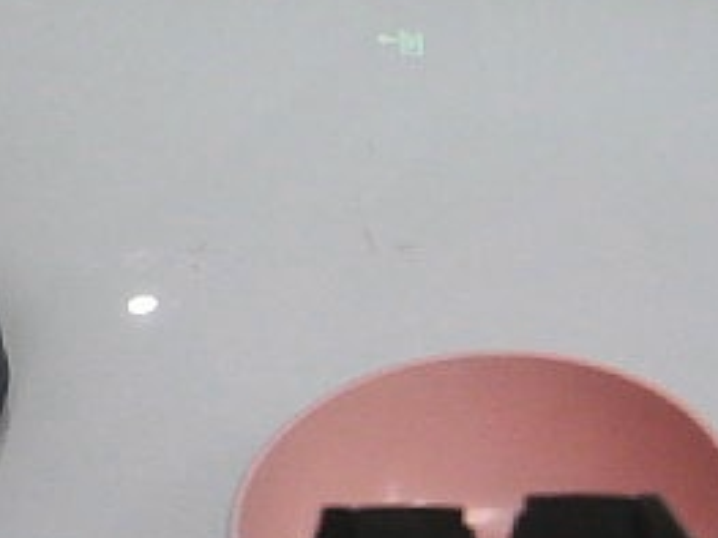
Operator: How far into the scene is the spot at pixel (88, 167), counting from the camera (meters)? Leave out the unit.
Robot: 0.686
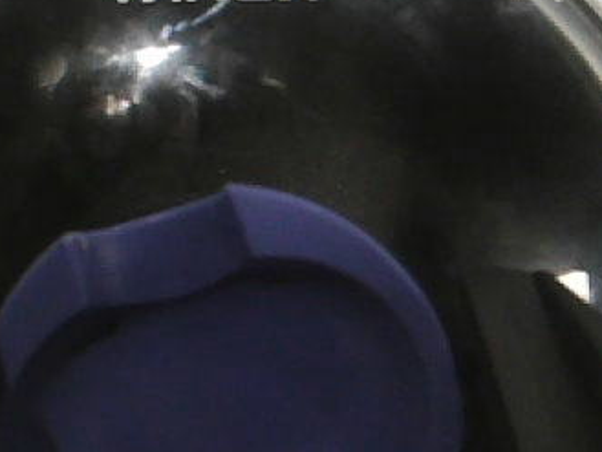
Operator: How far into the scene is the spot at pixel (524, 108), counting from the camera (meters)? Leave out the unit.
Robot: 0.153
